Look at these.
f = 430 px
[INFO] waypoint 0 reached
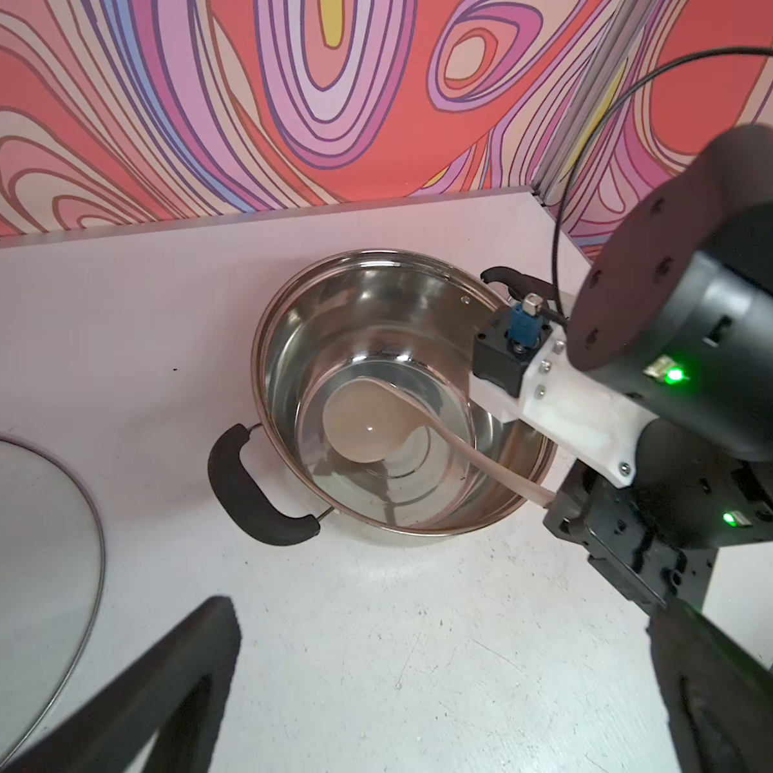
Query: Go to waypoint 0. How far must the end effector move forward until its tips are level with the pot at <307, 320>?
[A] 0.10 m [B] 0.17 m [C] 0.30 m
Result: C
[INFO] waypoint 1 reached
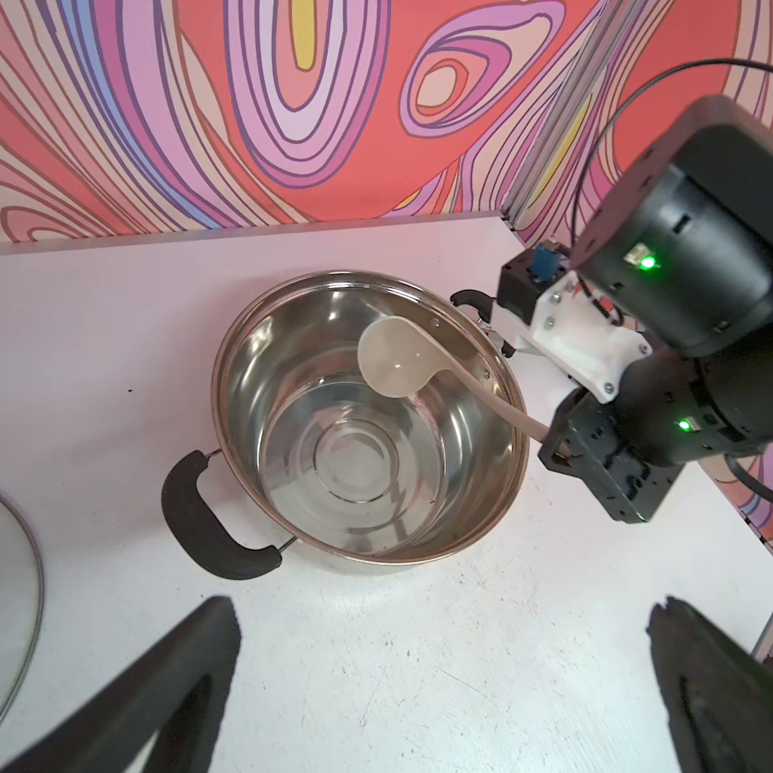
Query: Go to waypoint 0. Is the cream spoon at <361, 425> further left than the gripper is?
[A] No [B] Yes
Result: B
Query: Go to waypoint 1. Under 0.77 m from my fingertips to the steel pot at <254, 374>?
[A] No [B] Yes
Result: B
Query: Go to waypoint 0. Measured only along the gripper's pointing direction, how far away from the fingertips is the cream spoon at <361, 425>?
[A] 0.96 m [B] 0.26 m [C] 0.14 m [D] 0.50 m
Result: B
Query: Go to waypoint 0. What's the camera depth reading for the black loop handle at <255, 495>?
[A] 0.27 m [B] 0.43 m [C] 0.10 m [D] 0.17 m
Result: A
